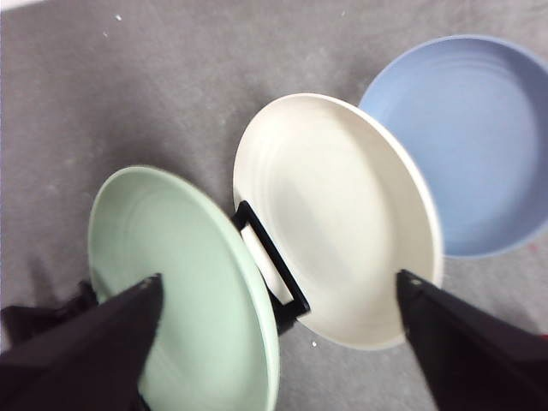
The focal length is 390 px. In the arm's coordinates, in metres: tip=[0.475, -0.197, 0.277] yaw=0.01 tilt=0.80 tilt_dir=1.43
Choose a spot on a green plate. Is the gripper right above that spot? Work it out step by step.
Green plate: at (214, 359)
Going straight down, the gripper lands at: (259, 317)
Offset right in the picture: about -0.022 m
Offset up in the picture: about -0.015 m
Picture right, in the arm's axes = (cos(yaw), sin(yaw)) = (cos(0.01), sin(0.01)) = (1.000, 0.010)
Picture up, in the arm's axes = (-sin(yaw), cos(yaw)) = (-0.010, 1.000)
Move = offset right * picture right + offset up * picture up = -0.022 * (1.000, 0.010) + (-0.015) * (-0.010, 1.000) = (-0.022, -0.015) m
New position = tip + move = (0.475, -0.197) + (-0.022, -0.015) = (0.453, -0.212) m
Length of the move = sqrt((-0.022)^2 + (-0.015)^2) = 0.027 m
Lined up (within 0.02 m)? 0.027 >= 0.02, so no
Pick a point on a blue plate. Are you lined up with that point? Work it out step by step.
Blue plate: at (463, 98)
Going straight down, the gripper lands at: (259, 317)
Offset right in the picture: about 0.190 m
Offset up in the picture: about 0.207 m
Picture right, in the arm's axes = (cos(yaw), sin(yaw)) = (cos(0.01), sin(0.01)) = (1.000, 0.010)
Picture up, in the arm's axes = (-sin(yaw), cos(yaw)) = (-0.010, 1.000)
Move = offset right * picture right + offset up * picture up = 0.190 * (1.000, 0.010) + 0.207 * (-0.010, 1.000) = (0.188, 0.209) m
New position = tip + move = (0.475, -0.197) + (0.188, 0.209) = (0.663, 0.012) m
Length of the move = sqrt(0.188^2 + 0.209^2) = 0.281 m
Lined up (within 0.02 m)? 0.281 >= 0.02, so no
